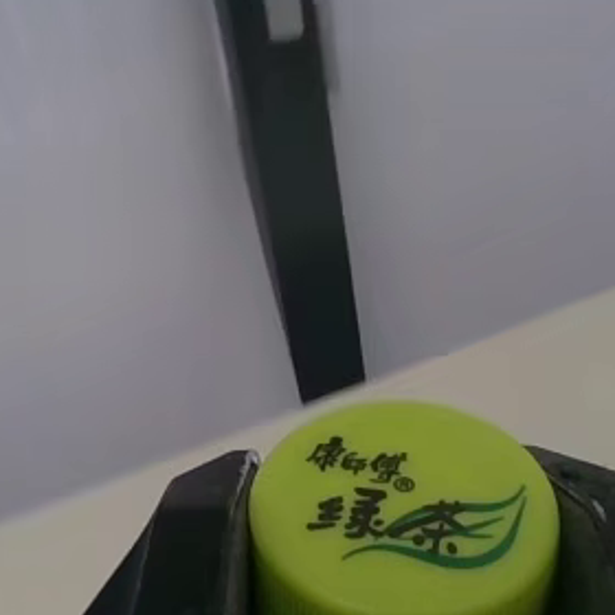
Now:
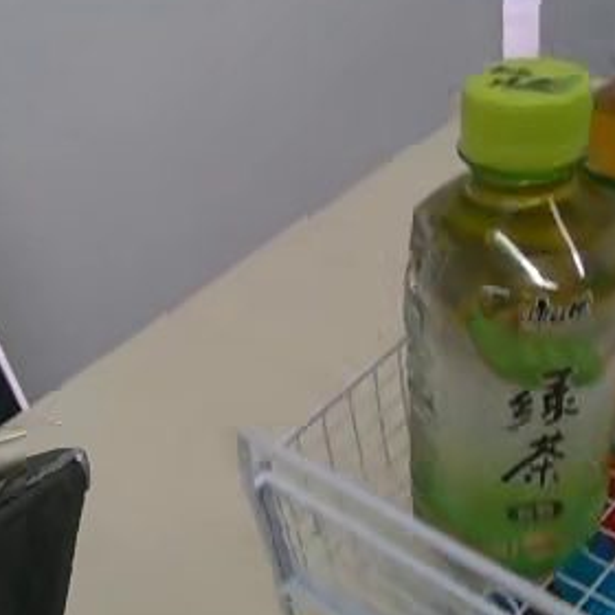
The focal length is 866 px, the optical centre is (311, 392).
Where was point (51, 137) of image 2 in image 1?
[460, 141]
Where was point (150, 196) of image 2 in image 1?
[532, 218]
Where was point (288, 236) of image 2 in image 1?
out of view
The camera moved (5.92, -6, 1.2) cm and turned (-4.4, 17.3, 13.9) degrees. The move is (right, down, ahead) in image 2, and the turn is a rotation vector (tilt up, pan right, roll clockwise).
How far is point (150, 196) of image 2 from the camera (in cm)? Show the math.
Same point in image 1: (532, 218)
Lens distortion: small
With the camera's turn undone = (532, 218) rotated by (4.4, -17.3, -13.9) degrees = (214, 136)
Shift in x = 214 − 150 = 64 px
Pixels from centre = 214 − 311 = -97 px
Depth = (focal length × move right − pixels from centre × move ahead) / shift = (866 × 5.92 − (-97) × 1.2) / 64 = (5126.72 − (-116.4)) / 64 = 5243.12 / 64 = 81.9 cm
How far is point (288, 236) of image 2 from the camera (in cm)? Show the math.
Same point in image 1: out of view, so can't triangulate
Depth ≈ 75.1 cm
